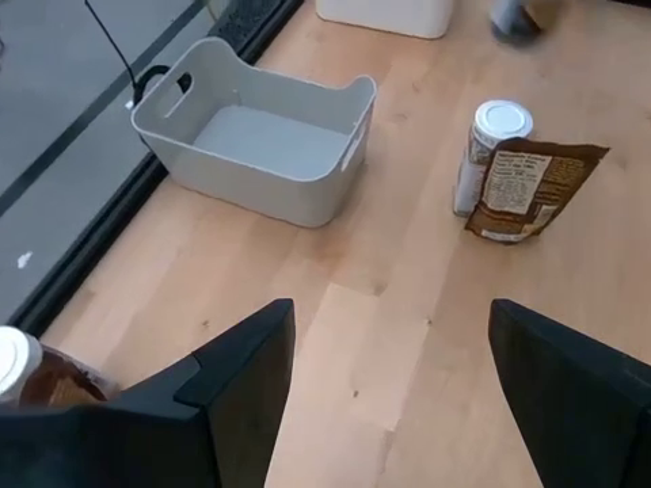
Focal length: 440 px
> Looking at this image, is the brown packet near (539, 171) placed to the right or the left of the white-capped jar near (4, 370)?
right
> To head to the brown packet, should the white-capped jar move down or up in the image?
up
